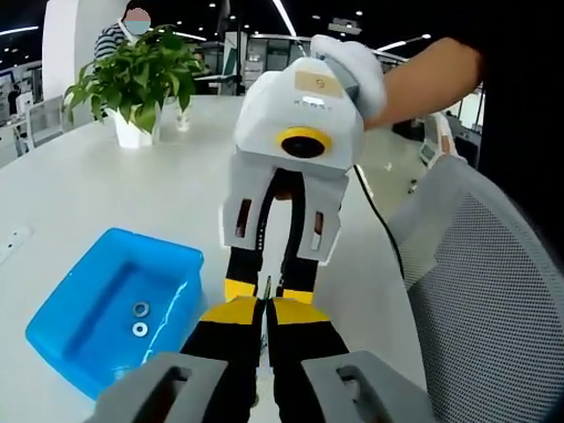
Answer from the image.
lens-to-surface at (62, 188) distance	0.338 meters.
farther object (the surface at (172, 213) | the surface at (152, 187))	The surface at (152, 187).
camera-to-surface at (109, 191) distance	0.360 meters.
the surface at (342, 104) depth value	0.102 meters.
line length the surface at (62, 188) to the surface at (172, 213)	0.305 meters.
